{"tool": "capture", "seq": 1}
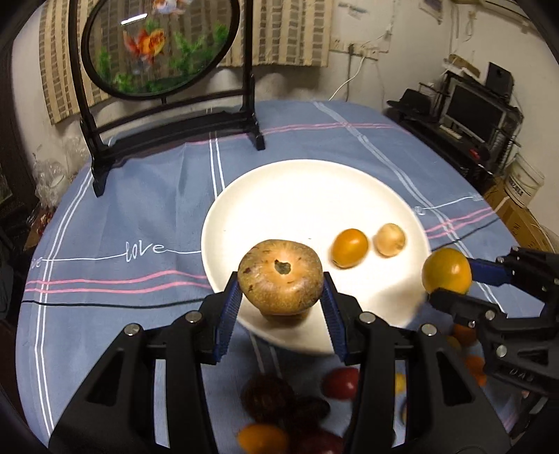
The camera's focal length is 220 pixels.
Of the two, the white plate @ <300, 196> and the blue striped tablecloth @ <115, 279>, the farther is the white plate.
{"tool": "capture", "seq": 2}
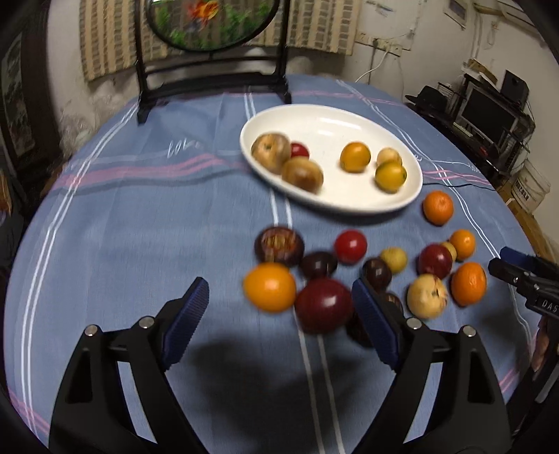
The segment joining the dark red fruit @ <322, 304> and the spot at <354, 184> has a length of 17 cm.
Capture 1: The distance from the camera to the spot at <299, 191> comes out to 29 cm.
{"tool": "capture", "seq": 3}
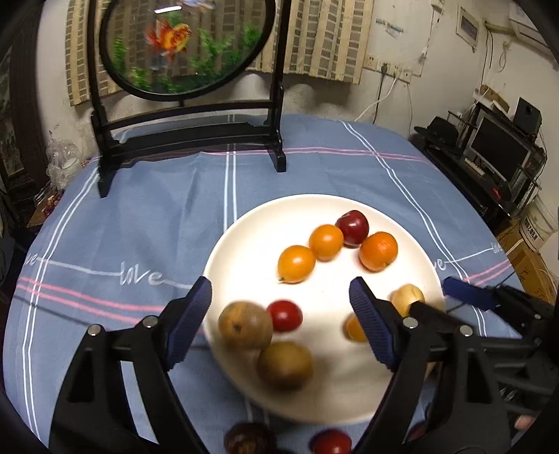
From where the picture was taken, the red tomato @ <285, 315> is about 16 cm away.
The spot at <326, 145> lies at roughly 44 cm from the camera.
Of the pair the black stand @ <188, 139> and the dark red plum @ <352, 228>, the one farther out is the black stand.
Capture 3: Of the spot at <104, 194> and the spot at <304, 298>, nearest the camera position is the spot at <304, 298>.
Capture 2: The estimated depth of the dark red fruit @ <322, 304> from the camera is 13 cm.
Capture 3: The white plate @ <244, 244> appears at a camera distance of 23 cm.
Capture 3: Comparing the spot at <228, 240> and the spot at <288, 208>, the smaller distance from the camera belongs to the spot at <228, 240>.
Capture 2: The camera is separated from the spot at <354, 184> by 26 cm.
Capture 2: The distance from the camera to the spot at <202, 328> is 14 cm.
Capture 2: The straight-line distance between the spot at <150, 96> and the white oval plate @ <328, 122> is 41 cm.
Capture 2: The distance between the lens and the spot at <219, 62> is 38 cm.
